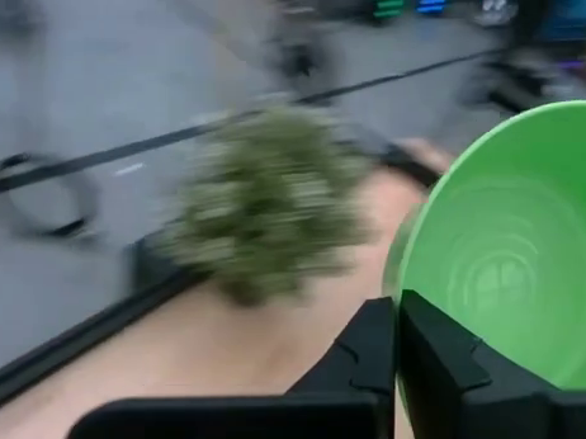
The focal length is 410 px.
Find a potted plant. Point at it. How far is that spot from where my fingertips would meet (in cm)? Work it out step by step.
Where the fingertips would meet: at (389, 304), depth ≈ 11.0 cm
Potted plant: at (264, 202), depth ≈ 31.6 cm
Forward = object depth − fingertip depth = 31.6 − 11.0 = 20.6 cm
Right of the fingertips ≈ -7.7 cm
Down from the fingertips ≈ -4.2 cm
Distance = √(forward² + right² + down²) = √(20.6² + (-7.7)² + (-4.2)²) = 22.4 cm
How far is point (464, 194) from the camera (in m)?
0.139
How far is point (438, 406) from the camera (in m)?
0.067
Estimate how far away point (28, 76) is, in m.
1.918
